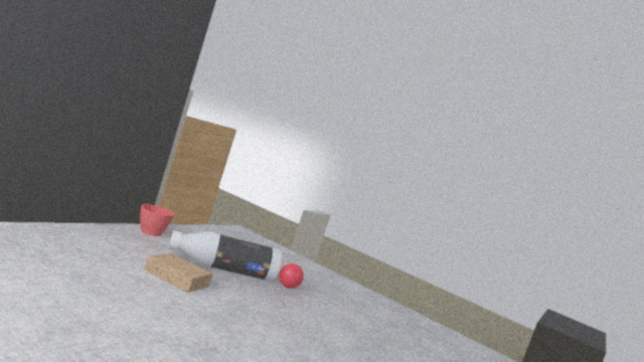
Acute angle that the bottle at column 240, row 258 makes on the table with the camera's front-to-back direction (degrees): 74°
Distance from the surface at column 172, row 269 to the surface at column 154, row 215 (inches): 7.9 inches
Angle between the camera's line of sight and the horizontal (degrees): 5°
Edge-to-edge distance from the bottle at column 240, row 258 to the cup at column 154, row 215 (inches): 2.8 inches
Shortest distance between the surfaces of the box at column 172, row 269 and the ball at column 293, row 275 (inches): 5.4 inches
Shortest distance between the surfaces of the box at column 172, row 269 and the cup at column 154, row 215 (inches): 5.2 inches
